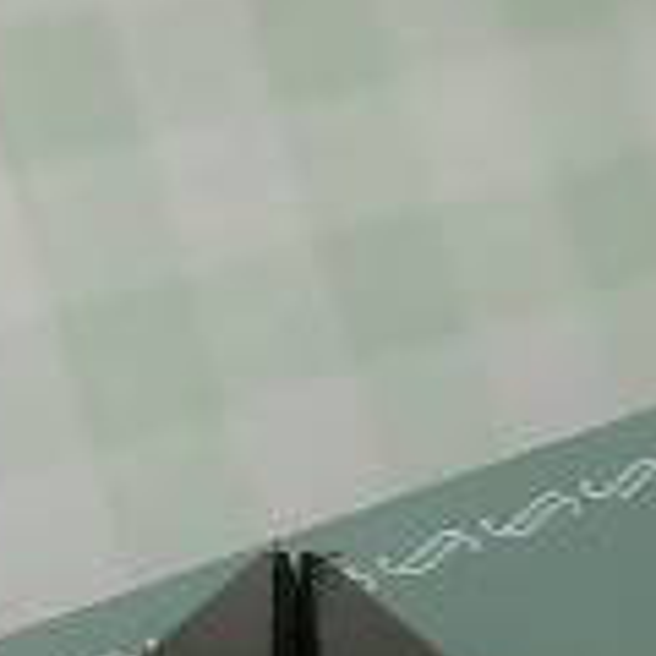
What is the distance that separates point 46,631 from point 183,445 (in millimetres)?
62

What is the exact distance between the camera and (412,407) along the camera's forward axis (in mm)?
383

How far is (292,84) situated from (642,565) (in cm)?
18.0

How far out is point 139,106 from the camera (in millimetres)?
366

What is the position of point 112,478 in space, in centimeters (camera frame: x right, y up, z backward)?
(-5.8, -4.1, -35.4)

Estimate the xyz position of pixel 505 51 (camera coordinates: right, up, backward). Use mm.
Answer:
(54, 84, -404)

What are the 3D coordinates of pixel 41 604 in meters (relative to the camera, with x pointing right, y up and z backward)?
(-0.076, -0.073, -0.344)

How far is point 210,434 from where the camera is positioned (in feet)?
1.19

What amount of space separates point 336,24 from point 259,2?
0.077 ft

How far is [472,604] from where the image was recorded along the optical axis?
0.38m

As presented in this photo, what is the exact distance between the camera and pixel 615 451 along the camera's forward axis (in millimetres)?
403

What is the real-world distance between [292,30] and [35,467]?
0.14 meters

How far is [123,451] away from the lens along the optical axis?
356 mm

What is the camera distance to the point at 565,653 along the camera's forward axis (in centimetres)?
39.0

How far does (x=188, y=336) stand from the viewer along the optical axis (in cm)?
36.5

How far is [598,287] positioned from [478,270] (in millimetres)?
41

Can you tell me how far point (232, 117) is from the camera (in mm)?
374

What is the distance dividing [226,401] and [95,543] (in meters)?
0.05
